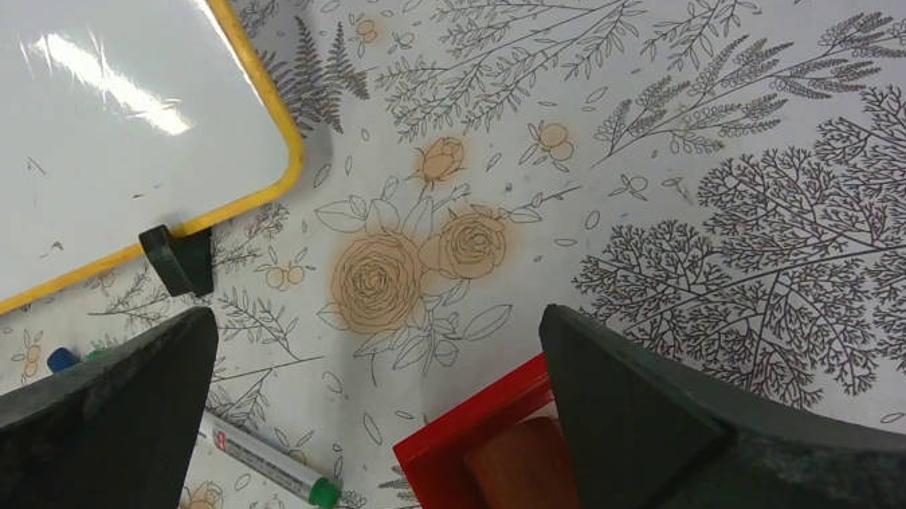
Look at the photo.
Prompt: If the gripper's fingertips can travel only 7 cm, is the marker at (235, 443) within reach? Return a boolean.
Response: False

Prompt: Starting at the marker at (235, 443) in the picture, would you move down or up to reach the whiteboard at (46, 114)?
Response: Up.

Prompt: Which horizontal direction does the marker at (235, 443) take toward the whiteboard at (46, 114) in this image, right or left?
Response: Left.

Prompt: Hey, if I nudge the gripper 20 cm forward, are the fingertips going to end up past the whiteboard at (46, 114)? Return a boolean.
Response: True

